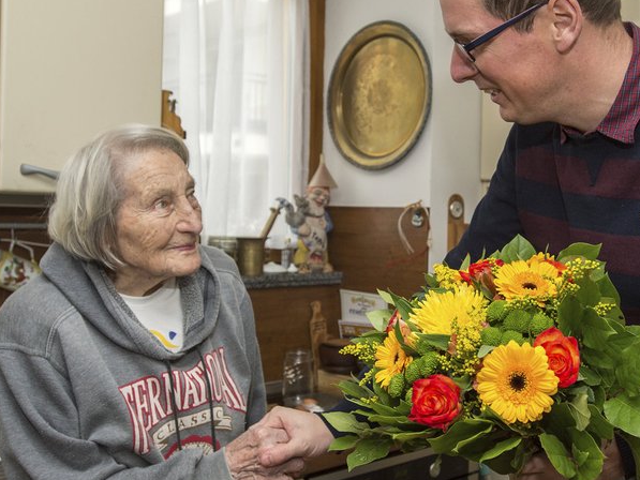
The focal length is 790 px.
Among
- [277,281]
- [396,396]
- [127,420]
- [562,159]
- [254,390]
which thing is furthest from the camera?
[277,281]

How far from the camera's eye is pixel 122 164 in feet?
5.13

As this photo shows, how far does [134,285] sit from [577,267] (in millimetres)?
959

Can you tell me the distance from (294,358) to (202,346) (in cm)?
105

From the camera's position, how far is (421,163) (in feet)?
8.86

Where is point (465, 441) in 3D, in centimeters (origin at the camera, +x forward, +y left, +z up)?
(90, -17, -23)

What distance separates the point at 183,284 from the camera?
1674 millimetres

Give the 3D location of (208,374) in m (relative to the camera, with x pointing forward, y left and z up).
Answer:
(1.60, 0.22, -0.27)

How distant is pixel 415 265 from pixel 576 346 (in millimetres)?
1825

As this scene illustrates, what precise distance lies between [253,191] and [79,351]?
151 cm

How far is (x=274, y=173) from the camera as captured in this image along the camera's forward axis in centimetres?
295

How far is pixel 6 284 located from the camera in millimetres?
2153

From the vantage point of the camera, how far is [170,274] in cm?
156

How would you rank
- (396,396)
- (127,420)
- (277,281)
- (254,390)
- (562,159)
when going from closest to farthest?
(396,396) → (562,159) → (127,420) → (254,390) → (277,281)

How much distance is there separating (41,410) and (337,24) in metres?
2.05

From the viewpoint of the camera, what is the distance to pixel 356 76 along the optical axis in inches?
116

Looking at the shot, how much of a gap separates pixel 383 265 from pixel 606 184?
1.69 m

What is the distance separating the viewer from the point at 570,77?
1108 mm

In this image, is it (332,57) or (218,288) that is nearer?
(218,288)

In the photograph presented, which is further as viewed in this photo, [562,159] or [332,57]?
[332,57]

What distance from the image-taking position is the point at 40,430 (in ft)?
4.53

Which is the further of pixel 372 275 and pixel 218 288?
pixel 372 275

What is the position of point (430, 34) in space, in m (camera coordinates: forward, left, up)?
(2.68, -0.38, 0.71)
